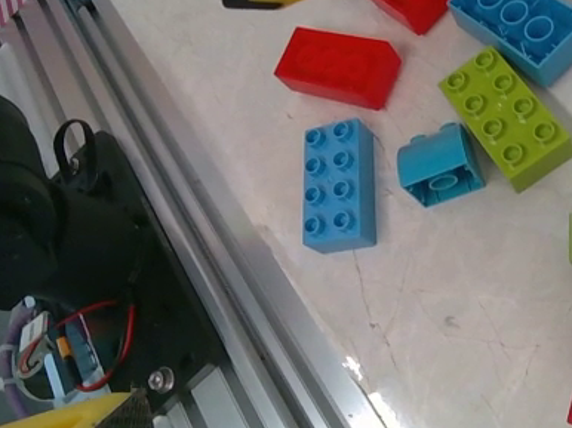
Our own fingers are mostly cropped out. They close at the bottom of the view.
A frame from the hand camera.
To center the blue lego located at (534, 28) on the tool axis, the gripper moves eight centimetres to the right and three centimetres up.
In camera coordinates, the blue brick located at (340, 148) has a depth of thirty centimetres.
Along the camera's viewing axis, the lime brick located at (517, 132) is twenty-six centimetres out.
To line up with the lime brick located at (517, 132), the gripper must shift right.
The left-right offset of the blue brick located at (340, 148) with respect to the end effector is one centimetre to the left.
